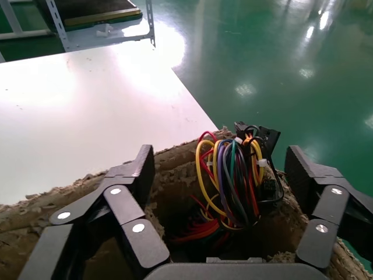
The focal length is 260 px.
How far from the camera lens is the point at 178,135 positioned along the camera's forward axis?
0.593m

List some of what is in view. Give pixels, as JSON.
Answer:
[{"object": "wire-bundled power supply", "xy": [228, 180]}]

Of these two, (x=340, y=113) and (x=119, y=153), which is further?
(x=340, y=113)

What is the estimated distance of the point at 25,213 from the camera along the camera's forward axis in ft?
0.521

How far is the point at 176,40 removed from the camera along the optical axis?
2.256 meters

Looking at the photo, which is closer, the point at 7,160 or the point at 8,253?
the point at 8,253

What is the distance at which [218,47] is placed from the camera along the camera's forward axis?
7.183 feet

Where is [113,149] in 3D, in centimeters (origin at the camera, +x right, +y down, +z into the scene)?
(-15.8, 2.1, 56.3)

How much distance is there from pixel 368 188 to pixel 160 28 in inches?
82.74

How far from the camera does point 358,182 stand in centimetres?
126.3

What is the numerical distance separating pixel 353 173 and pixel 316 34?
66.02 inches

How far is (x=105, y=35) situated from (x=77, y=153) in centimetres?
109.5

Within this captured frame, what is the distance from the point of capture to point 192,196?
0.695 feet

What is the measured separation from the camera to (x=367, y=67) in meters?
2.026

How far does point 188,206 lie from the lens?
218mm

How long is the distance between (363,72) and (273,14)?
1201 mm

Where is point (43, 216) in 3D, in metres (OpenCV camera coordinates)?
(-0.089, 0.048, 0.163)

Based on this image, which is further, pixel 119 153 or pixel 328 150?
pixel 328 150
